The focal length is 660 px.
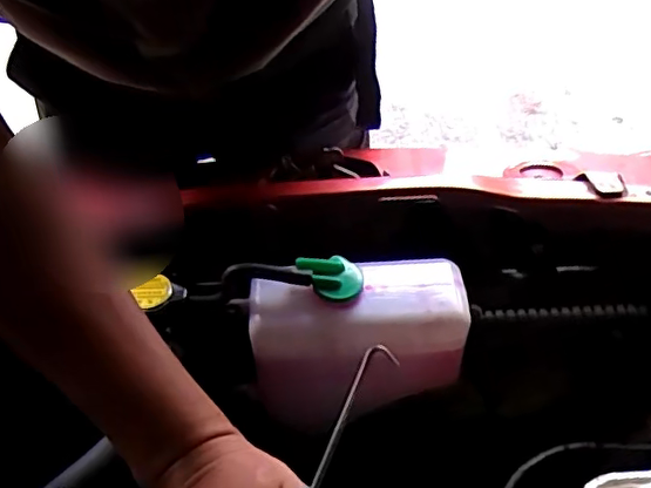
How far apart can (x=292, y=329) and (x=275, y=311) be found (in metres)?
0.021

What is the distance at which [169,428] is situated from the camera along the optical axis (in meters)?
0.361

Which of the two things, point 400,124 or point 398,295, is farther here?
point 400,124

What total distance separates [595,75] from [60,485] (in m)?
1.949

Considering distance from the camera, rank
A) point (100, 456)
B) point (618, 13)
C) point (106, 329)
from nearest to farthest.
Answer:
1. point (106, 329)
2. point (100, 456)
3. point (618, 13)

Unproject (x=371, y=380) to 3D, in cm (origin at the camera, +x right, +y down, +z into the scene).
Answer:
(3.8, 11.4, 55.7)

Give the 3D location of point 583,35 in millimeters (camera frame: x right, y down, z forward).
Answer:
(777, -627, 2029)

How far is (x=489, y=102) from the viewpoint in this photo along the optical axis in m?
2.051

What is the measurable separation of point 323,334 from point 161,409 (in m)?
0.190

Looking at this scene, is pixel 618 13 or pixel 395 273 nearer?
pixel 395 273

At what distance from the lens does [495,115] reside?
80.24 inches

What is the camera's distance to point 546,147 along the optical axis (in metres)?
1.928

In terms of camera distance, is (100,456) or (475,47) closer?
(100,456)

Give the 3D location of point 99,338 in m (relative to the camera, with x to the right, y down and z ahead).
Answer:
(-0.124, 0.052, 0.359)

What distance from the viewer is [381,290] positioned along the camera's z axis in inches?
21.33

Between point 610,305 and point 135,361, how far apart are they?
0.452m

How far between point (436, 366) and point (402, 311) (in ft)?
0.211

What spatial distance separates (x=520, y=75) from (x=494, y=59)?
9.6 cm

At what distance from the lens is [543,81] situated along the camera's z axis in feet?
6.717

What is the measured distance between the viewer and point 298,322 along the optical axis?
1.740 ft

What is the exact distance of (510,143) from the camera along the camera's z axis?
2.007m

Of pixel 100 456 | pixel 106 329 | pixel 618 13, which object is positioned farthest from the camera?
pixel 618 13
